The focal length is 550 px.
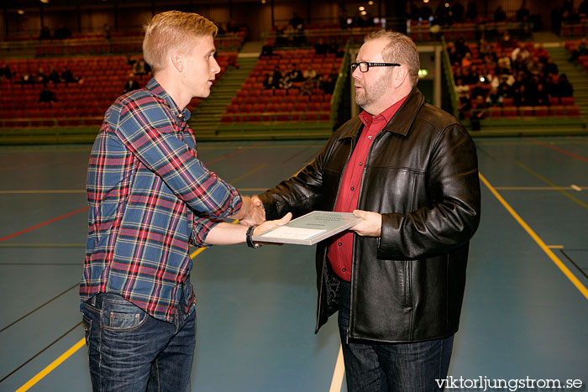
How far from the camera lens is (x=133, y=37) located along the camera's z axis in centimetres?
3259

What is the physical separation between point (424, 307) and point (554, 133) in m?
19.6

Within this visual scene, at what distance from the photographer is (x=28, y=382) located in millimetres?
3719

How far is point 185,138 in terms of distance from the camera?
220cm

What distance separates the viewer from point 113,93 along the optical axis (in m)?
25.5

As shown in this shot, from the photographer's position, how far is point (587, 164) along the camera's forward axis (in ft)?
41.6

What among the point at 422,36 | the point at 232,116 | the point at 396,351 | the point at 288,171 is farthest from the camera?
the point at 422,36

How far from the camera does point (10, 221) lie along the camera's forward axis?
8562mm

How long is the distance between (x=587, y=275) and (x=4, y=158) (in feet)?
55.9

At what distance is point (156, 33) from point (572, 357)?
3498mm

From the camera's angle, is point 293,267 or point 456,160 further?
point 293,267

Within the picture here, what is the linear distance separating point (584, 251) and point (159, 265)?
18.6 ft

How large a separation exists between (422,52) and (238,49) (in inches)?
401

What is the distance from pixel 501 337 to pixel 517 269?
1721 mm

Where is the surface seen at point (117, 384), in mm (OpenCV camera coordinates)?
(-656, 701, 2025)

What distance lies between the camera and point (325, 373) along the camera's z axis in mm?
3756

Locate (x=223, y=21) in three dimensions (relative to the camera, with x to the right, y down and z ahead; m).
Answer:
(-4.59, -11.31, 35.34)

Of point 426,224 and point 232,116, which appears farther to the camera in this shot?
point 232,116

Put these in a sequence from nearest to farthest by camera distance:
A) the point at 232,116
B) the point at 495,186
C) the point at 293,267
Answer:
1. the point at 293,267
2. the point at 495,186
3. the point at 232,116

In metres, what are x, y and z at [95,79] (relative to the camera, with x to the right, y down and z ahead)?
(-9.95, -5.85, 27.36)

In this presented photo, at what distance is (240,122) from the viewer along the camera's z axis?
22.4 m

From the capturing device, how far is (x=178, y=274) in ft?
6.86

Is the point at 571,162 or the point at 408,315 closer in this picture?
the point at 408,315
